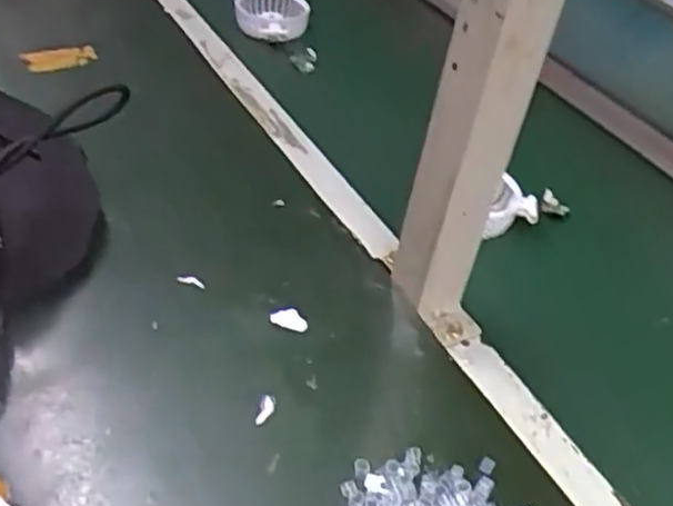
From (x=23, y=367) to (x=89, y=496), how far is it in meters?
0.105

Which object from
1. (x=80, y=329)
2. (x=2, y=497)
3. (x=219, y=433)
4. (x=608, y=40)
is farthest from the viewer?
(x=608, y=40)

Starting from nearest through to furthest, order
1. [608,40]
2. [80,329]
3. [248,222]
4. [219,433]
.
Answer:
[219,433]
[80,329]
[248,222]
[608,40]

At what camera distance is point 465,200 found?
1.581ft

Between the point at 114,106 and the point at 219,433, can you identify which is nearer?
the point at 219,433

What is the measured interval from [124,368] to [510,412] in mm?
256

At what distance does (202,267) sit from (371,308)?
12.8 centimetres

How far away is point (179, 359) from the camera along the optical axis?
1.580ft

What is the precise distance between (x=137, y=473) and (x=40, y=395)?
3.33 inches

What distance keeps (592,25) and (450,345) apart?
2.657ft

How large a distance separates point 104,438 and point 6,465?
0.054 metres

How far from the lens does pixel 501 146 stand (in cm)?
46.1

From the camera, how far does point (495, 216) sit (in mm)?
653

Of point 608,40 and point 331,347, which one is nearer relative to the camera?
point 331,347

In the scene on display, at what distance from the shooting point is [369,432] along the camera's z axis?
0.451 metres

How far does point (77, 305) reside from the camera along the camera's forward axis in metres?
0.509

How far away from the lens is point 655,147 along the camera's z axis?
754 mm

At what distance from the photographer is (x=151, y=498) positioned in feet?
1.350

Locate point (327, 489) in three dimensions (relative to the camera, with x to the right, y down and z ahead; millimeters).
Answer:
(-5, 135, 422)

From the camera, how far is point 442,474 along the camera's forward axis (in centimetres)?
43.4

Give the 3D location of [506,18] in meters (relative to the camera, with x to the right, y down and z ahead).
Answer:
(0.093, -0.128, 0.401)

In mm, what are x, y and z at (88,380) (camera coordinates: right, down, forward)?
(-157, 81, 464)

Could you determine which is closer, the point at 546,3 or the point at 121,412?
the point at 546,3
